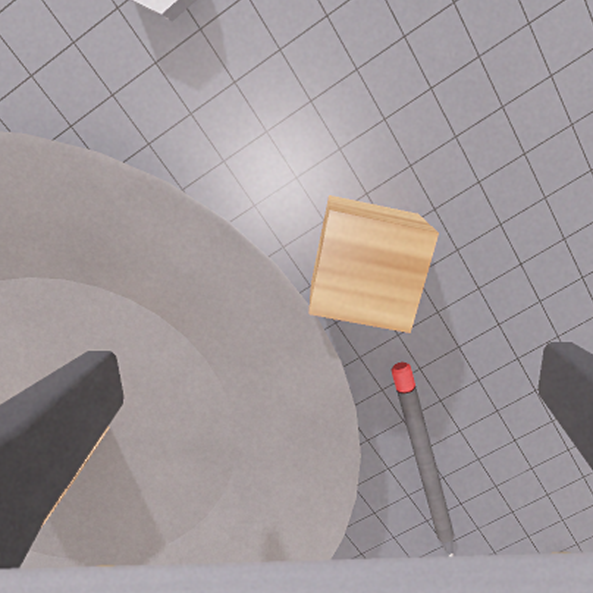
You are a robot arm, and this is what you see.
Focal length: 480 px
[INFO] the cube @ (x=370, y=264) depth value: 13cm
[INFO] the plate @ (x=182, y=333) camera range: 17cm
[INFO] depth of the pen @ (x=423, y=452): 18cm
[INFO] the spot at pixel (x=157, y=341) camera depth: 17cm
[INFO] the spot at pixel (x=128, y=219)-the spot at pixel (x=259, y=413) closer to camera: the spot at pixel (x=128, y=219)
[INFO] foreground pick, the spot at pixel (x=228, y=557) vs the spot at pixel (x=461, y=338): the spot at pixel (x=461, y=338)
